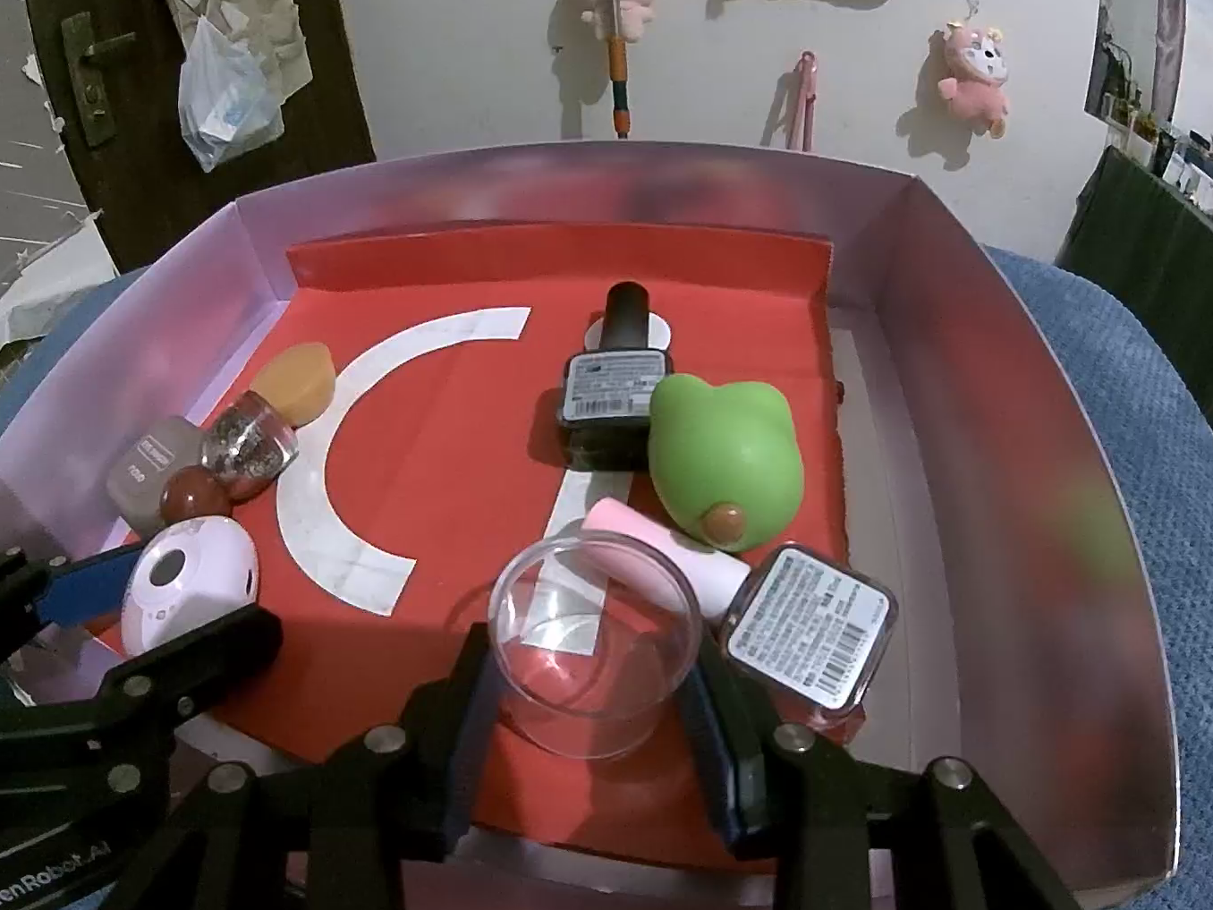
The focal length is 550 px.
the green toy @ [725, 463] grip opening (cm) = 3.6
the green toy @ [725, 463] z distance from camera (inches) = 4.6
